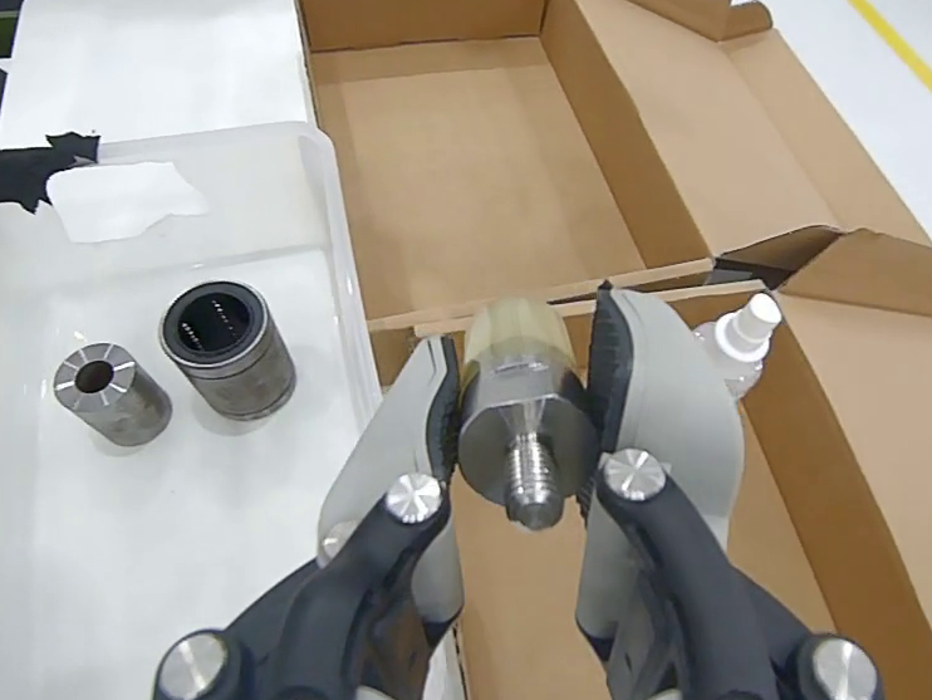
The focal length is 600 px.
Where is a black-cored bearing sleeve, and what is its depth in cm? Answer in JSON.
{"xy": [227, 352], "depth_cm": 29.0}
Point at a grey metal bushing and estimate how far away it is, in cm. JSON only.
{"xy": [106, 391], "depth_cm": 29.0}
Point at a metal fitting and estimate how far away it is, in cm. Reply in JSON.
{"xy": [513, 417], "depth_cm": 10.8}
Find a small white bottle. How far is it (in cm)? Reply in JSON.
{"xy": [744, 326], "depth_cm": 26.3}
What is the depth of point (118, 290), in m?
0.37
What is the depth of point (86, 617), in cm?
28.6
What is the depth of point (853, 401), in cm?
33.6
